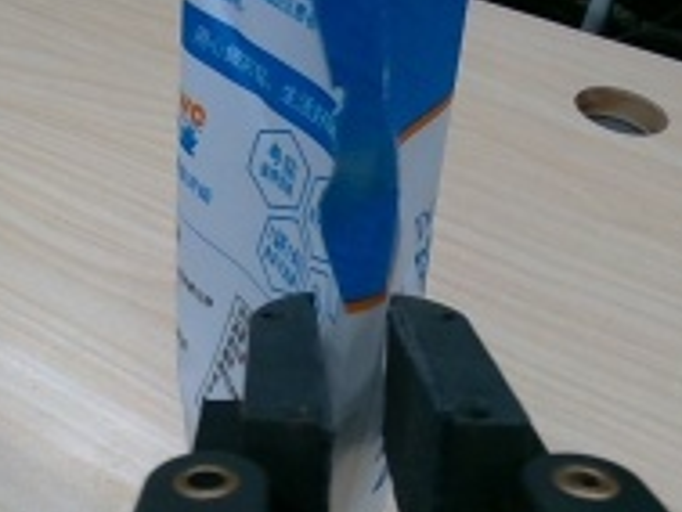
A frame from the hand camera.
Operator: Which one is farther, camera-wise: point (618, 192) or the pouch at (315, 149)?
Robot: point (618, 192)
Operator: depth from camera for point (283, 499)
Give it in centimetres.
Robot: 7.5 cm
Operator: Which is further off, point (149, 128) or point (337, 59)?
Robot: point (149, 128)
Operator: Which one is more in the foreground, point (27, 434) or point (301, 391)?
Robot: point (301, 391)
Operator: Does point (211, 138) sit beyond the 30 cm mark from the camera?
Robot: no
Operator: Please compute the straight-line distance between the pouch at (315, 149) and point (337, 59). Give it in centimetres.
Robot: 1.2 cm
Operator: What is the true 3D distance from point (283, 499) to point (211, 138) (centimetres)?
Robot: 5.8 cm
